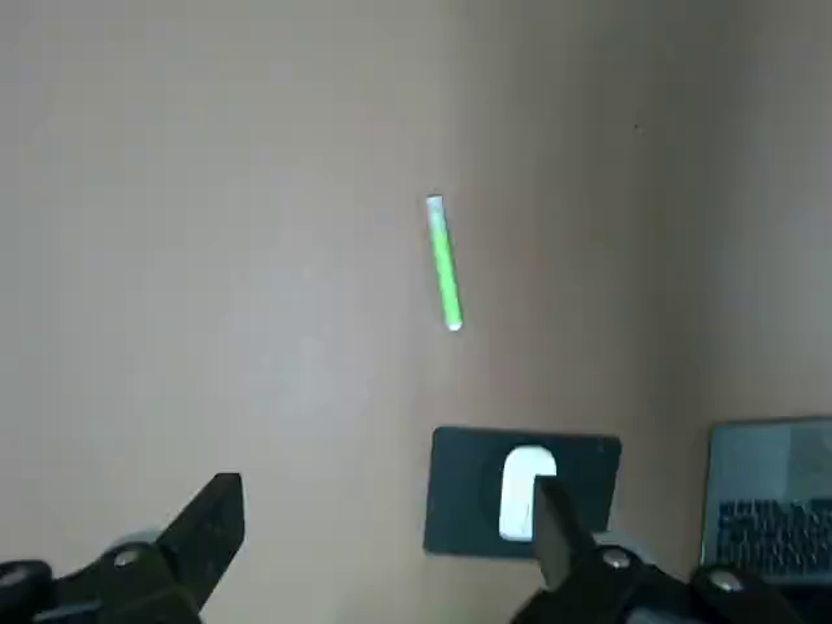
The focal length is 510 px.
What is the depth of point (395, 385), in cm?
53.5
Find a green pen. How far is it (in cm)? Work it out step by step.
Location: (446, 263)
Endpoints: (434, 195), (454, 331)
Size in pixels = sqrt((454 - 434)^2 + (331 - 195)^2) = 137 px
True size: about 13.6 cm
Distance from the camera = focal length * true size / size in pixels = 510 * 13.6 / 137 = 50.6 cm
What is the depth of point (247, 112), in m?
0.472
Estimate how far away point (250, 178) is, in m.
0.487
